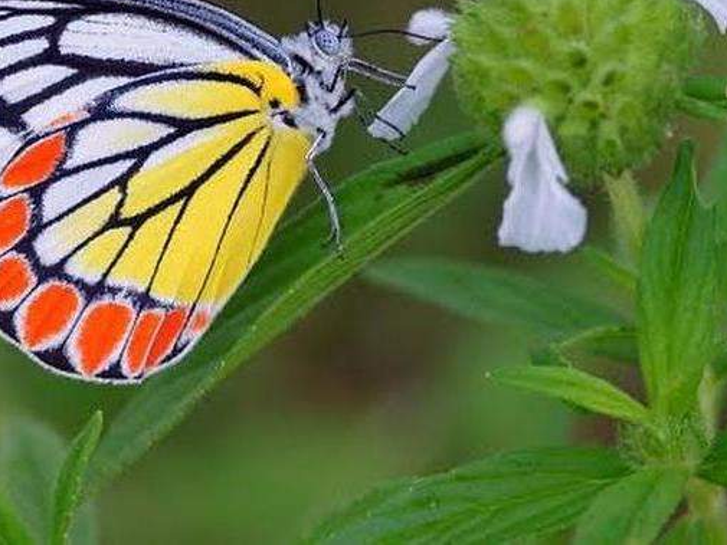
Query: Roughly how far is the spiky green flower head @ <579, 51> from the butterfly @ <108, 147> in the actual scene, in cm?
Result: 7.8 cm.
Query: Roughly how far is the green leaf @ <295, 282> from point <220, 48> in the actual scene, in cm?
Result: 5.9 cm.
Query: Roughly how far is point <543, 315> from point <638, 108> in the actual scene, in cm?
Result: 3.5 cm.
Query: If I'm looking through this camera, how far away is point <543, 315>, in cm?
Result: 21.2 cm.
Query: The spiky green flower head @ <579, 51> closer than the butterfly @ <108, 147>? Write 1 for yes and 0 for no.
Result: 1
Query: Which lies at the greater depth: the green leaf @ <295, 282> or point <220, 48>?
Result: Point <220, 48>.
